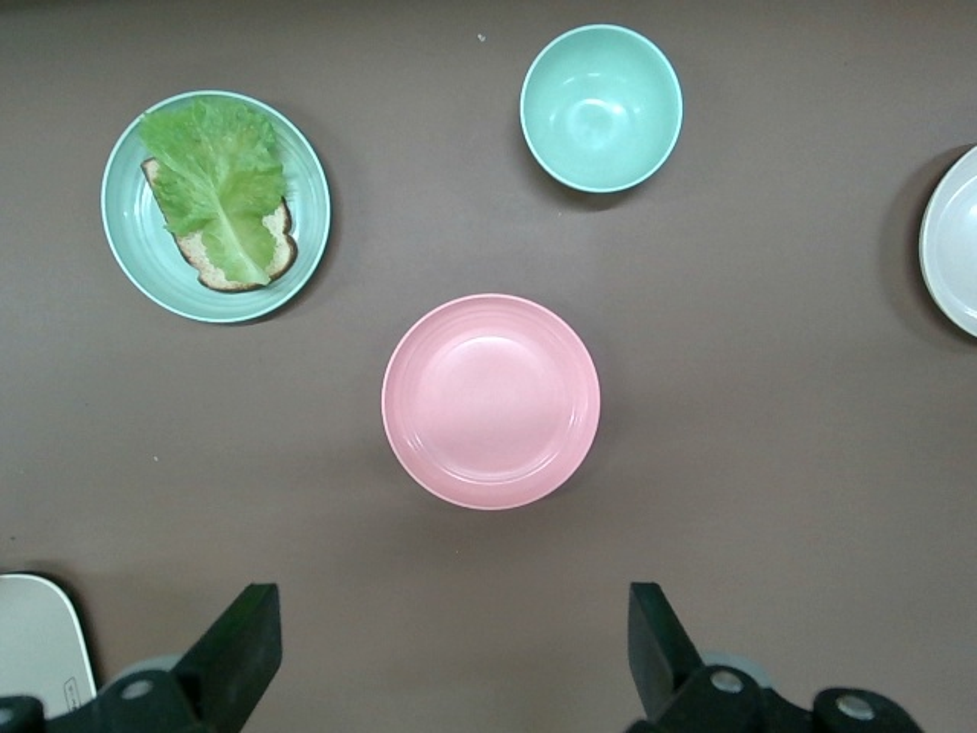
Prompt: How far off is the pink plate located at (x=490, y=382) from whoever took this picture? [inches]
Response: Looks like 22.0 inches.

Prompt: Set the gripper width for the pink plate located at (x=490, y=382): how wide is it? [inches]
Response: 7.8 inches, roughly.

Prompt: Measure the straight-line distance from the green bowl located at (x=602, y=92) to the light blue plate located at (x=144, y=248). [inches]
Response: 17.0 inches or so.

